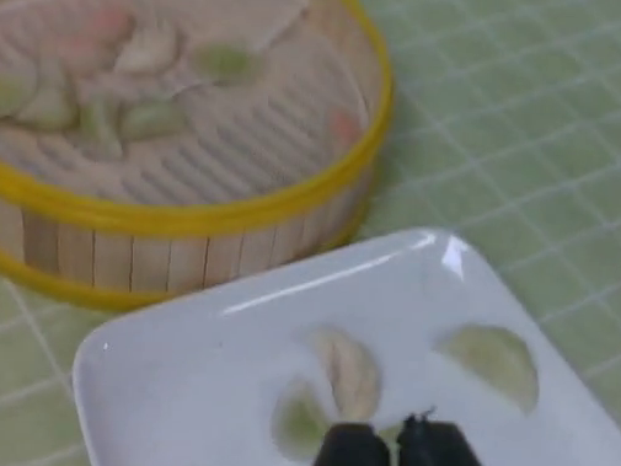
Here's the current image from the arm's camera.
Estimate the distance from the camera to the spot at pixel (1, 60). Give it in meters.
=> Approximately 0.62 metres.
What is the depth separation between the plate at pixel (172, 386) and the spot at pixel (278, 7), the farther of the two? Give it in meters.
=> Approximately 0.16 metres.
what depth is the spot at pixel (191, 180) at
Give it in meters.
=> Approximately 0.60 metres.
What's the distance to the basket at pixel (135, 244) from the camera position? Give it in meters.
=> Approximately 0.53 metres.
